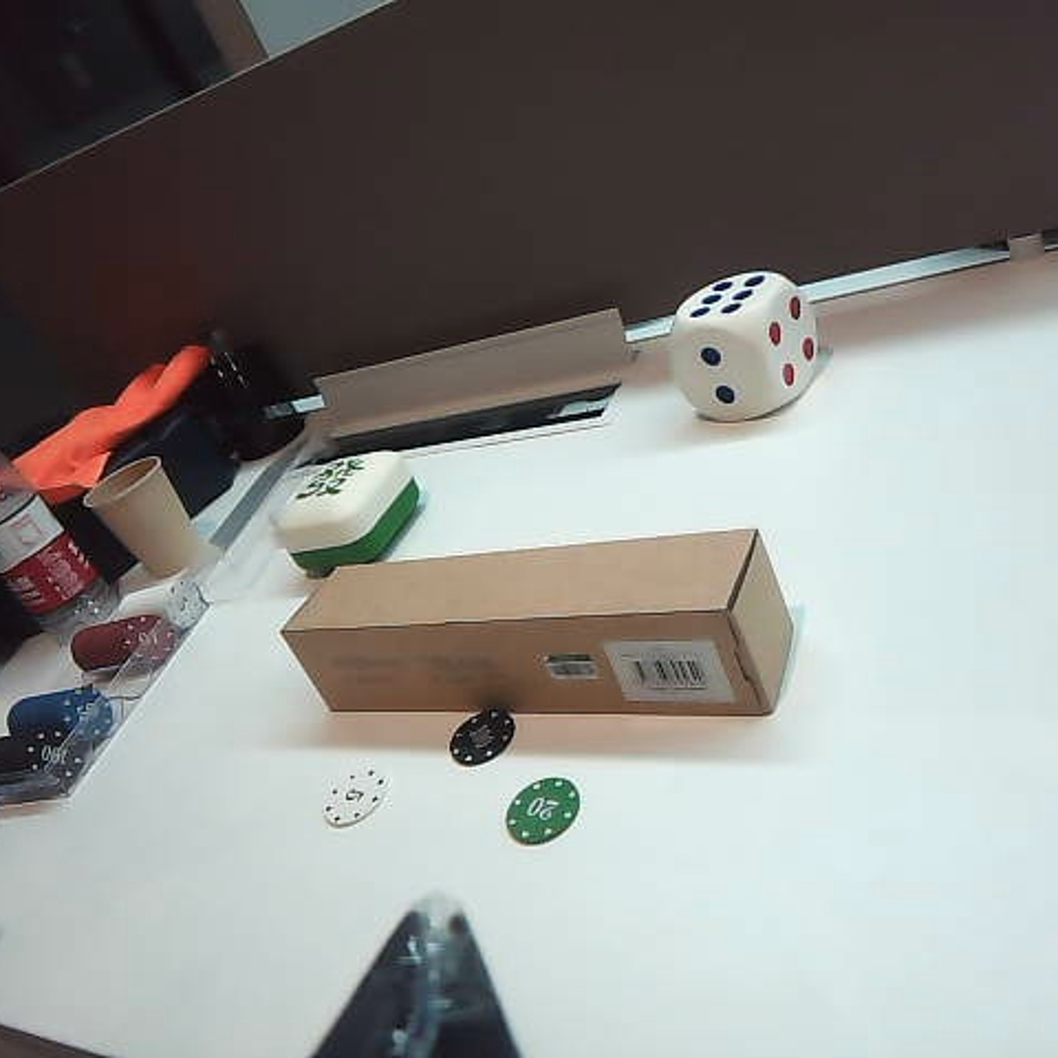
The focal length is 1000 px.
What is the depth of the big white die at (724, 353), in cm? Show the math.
Real size ≈ 11.0 cm
Opposite edges: (672, 371), (816, 323)
Size in the image = √((816 − 672)² + (371 − 323)²) = 152 px
Distance from the camera = focal length × real size / size in the image = 1000 × 11.0 / 152 = 72.4 cm
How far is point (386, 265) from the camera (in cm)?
96.8
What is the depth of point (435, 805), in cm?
52.9
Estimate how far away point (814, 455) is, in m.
0.660
